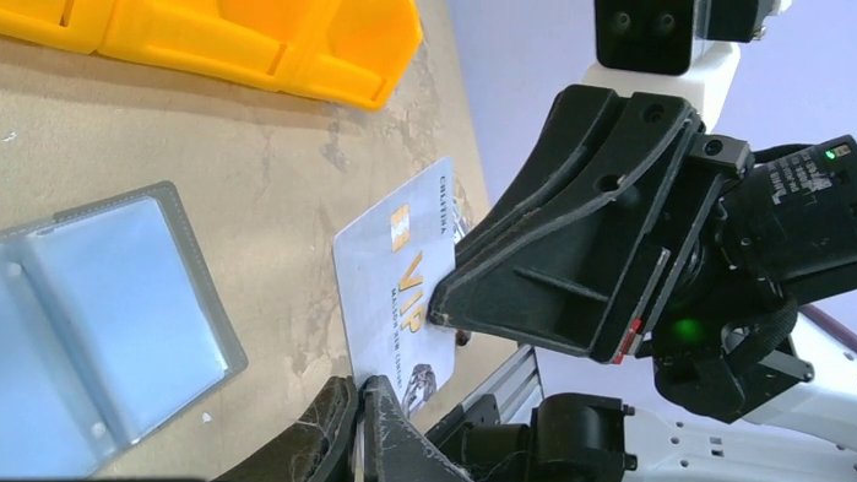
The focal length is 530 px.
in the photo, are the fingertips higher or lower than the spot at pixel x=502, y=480 higher
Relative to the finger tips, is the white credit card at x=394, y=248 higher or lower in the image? higher
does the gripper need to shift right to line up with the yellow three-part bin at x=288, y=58 nope
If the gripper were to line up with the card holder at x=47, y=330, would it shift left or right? left
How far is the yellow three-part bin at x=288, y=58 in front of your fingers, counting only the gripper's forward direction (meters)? 0.225 m
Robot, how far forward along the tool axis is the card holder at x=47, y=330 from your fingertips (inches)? 1.8 in
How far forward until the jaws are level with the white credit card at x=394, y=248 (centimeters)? 2.0 cm
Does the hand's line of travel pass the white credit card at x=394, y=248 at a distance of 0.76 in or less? nope
